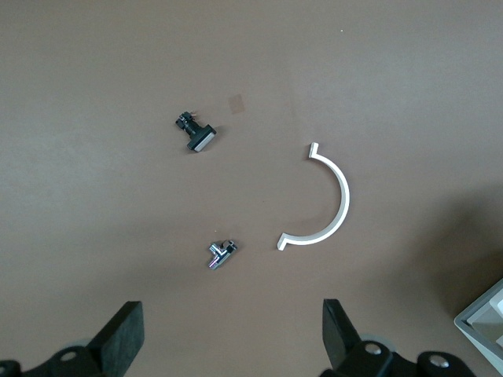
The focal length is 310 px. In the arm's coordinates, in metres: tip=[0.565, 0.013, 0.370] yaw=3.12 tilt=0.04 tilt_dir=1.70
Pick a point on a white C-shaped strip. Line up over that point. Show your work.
White C-shaped strip: pixel (287, 239)
Going straight down, the gripper lands at: (247, 200)
Error right in the image ≈ 0.069 m
Error up in the image ≈ -0.069 m
Image right, in the arm's axes = (cos(yaw), sin(yaw)) = (cos(3.12), sin(3.12)) = (-1.000, 0.022)
Image up, in the arm's axes = (-sin(yaw), cos(yaw)) = (-0.022, -1.000)
Move = error right * image right + error up * image up = 0.069 * (-1.000, 0.022) + (-0.069) * (-0.022, -1.000) = (-0.067, 0.071) m
New position = tip + move = (0.565, 0.013) + (-0.067, 0.071) = (0.498, 0.084) m
Length of the move = sqrt((-0.067)^2 + 0.071^2) = 0.098 m
Lined up before moving (within 0.02 m)? 0.098 >= 0.02, so no
